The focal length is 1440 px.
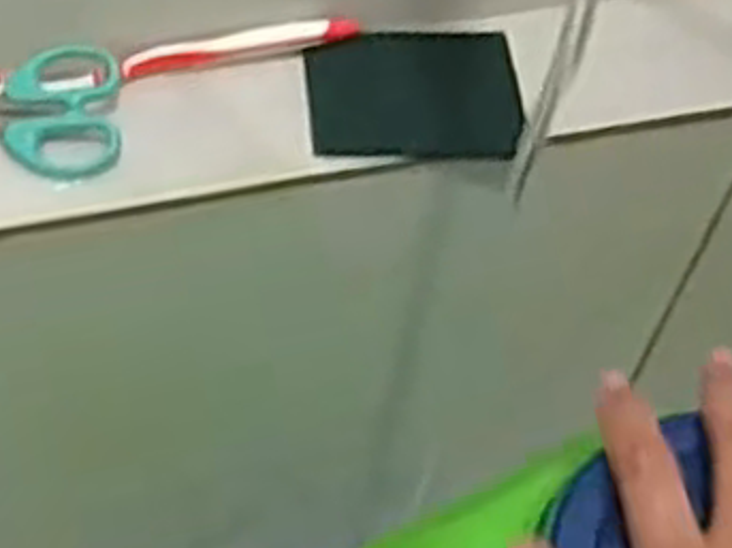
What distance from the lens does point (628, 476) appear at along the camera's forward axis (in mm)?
454

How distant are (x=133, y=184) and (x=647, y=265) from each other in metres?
0.364

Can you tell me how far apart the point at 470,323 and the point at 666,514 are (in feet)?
1.584

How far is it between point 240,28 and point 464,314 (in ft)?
1.004

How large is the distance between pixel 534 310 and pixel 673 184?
0.120 metres

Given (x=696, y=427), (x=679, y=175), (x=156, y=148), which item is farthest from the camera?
(x=679, y=175)

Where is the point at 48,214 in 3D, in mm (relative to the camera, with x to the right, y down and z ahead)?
(-143, -27, 637)

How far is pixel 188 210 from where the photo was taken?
2.189ft

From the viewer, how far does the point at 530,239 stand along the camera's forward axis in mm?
899

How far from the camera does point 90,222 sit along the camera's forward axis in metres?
0.651

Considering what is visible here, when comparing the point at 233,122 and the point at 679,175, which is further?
the point at 679,175

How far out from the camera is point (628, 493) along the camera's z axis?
452 mm

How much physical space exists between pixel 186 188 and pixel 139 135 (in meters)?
0.035

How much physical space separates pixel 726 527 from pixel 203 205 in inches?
11.93

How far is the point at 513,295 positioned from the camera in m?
0.915

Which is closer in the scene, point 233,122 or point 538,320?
point 233,122

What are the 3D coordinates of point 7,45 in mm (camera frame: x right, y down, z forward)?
(-168, -107, 657)

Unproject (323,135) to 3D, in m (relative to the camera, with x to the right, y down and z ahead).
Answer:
(-0.020, -0.065, 0.675)

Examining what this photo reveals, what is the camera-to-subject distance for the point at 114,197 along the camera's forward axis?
64.3cm

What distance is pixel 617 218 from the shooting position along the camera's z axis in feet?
2.883

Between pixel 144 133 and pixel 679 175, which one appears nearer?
pixel 144 133

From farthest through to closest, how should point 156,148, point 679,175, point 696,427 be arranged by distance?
point 679,175 → point 156,148 → point 696,427

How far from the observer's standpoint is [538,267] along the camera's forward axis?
0.904 metres
